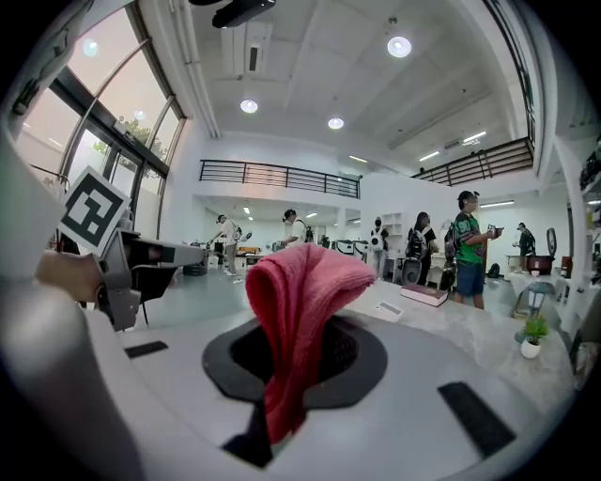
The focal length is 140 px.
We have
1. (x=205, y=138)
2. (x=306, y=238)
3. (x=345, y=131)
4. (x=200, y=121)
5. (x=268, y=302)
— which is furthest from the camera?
(x=345, y=131)

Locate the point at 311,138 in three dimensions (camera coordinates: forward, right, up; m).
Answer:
(4.747, 0.427, 3.661)

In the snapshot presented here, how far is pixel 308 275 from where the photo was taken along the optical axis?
89 millimetres

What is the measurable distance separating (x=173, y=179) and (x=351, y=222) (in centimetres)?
612.3

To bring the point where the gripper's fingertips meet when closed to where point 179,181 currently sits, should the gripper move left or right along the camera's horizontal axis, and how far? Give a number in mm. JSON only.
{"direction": "left", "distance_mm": 3491}

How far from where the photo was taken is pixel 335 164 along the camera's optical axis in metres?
5.020

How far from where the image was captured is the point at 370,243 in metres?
3.619

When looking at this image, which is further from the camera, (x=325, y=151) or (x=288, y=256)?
(x=325, y=151)

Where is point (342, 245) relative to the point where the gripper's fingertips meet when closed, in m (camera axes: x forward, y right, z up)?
(4.243, 1.338, -0.271)

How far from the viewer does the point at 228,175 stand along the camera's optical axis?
167.93 inches

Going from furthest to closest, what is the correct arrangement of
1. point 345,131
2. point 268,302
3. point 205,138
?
point 345,131 > point 205,138 > point 268,302

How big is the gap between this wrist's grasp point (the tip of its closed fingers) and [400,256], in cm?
421.5

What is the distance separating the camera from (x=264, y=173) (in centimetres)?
446.8

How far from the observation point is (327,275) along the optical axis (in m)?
0.084

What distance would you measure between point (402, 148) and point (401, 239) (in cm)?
444.4

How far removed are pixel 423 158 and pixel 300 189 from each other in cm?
572.1

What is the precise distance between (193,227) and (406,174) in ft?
29.421

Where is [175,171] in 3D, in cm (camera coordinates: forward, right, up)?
(295.5, -344.1, 176.3)

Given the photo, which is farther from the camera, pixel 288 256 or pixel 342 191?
pixel 342 191

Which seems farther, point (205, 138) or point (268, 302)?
point (205, 138)

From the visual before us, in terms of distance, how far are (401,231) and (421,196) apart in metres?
1.064

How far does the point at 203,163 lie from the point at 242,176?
1.563 m

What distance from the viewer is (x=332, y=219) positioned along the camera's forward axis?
5.653 m

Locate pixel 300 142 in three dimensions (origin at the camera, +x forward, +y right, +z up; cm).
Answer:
(478.2, 0.1, 350.5)

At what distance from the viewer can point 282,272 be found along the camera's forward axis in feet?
0.247

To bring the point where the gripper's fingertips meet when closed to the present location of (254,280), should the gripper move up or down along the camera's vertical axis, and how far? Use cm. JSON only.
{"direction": "up", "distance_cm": 2.9}

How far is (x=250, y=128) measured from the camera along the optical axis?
4228 millimetres
